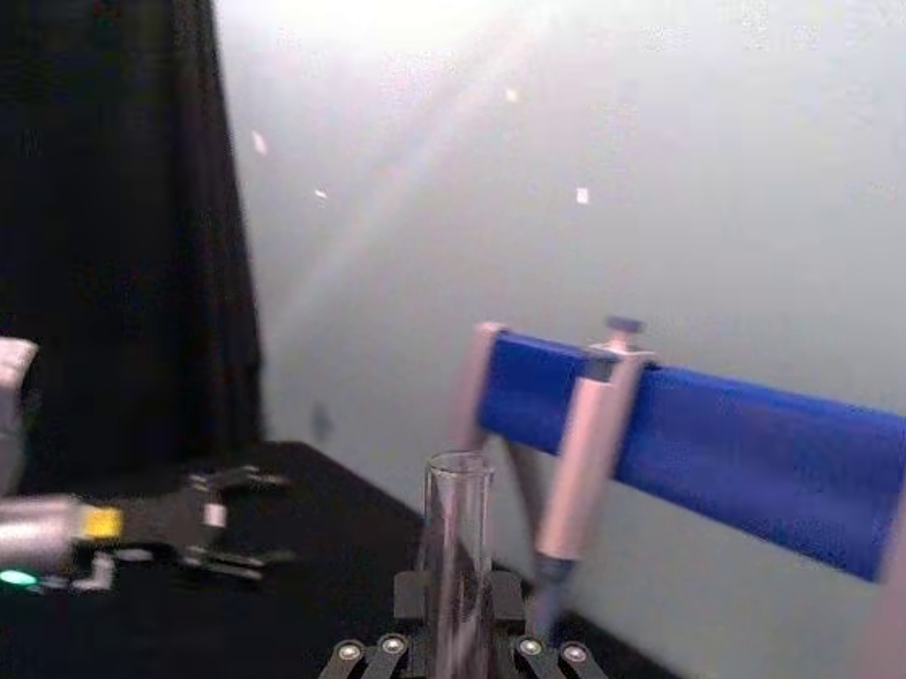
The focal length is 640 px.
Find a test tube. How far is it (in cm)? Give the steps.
Pixel: (465, 623)
Edge pixels: (428, 584), (488, 585)
Size in the image = √((488 - 428)² + (585 - 584)²) = 60 px
Real size ≈ 1.3 cm
Depth = focal length · real size / size in the image = 640 · 1.3 / 60 = 13.9 cm
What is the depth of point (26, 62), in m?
0.848
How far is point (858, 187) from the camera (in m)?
0.343
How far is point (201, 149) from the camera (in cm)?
96.5
